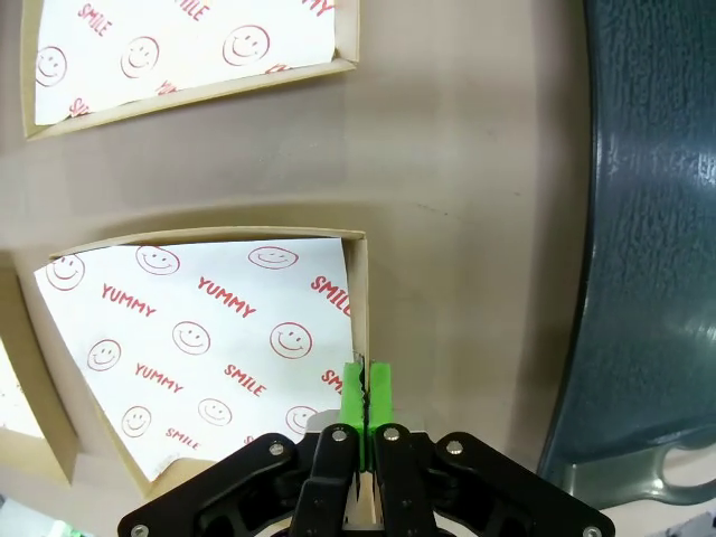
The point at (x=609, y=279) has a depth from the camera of 14.8 centimetres.
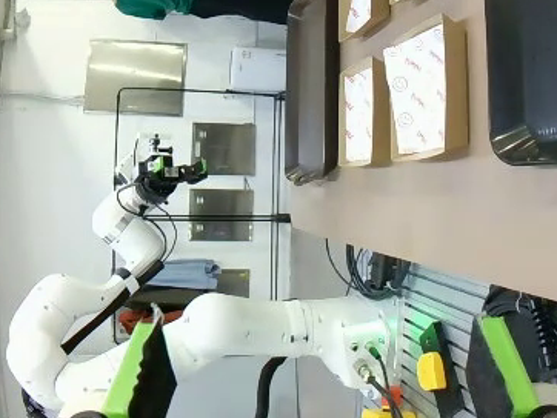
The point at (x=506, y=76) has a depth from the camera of 43.9 centimetres.
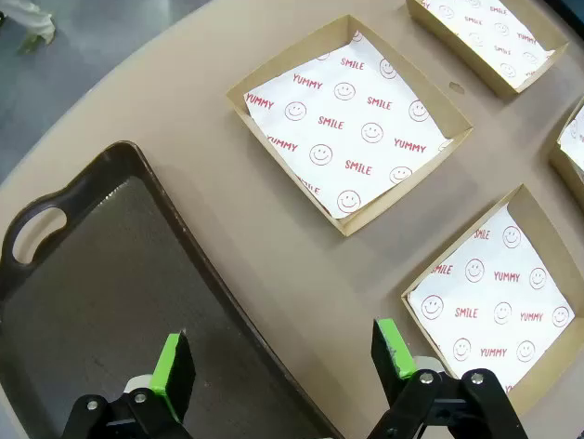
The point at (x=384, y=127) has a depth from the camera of 25.7 centimetres.
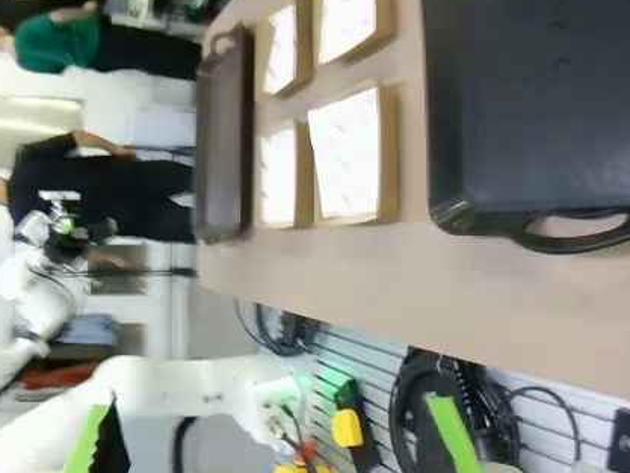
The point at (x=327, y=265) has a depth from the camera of 68.9 centimetres.
